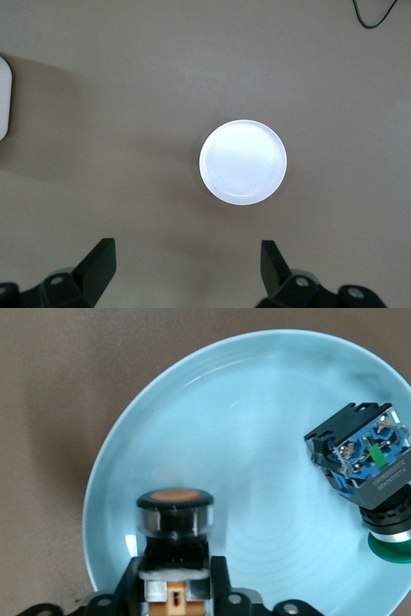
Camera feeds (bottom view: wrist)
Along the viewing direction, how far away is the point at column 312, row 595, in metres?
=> 0.194
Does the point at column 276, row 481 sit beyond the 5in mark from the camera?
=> Yes.
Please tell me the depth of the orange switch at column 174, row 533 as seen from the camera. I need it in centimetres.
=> 14.0
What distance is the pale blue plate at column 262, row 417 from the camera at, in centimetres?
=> 15.9
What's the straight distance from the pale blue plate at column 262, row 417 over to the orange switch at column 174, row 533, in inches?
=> 2.8
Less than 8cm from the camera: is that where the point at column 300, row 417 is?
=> No.
